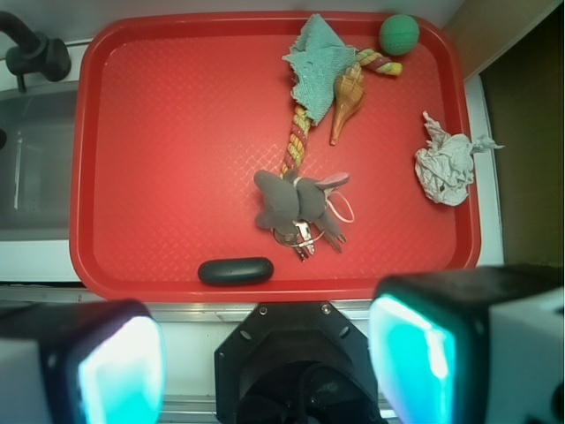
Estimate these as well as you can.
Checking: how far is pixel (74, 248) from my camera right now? 0.280 metres
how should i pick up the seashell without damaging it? grip it gently around its wider part, since a shell can chip or crack if squeezed hard.
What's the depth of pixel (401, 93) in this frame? 0.313 metres
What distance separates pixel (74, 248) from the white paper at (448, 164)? 0.376 metres
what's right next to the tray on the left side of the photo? there's a grey sink with a dark faucet to the left of the tray.
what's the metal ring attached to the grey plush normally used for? holding keys
